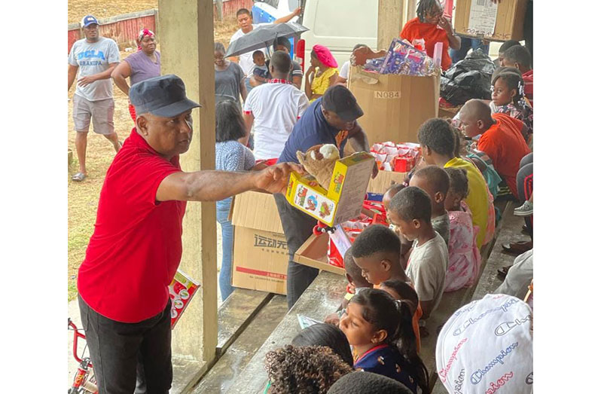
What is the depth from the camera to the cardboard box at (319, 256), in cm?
510.9
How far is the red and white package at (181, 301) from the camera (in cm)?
421.5
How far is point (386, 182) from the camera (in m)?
5.90
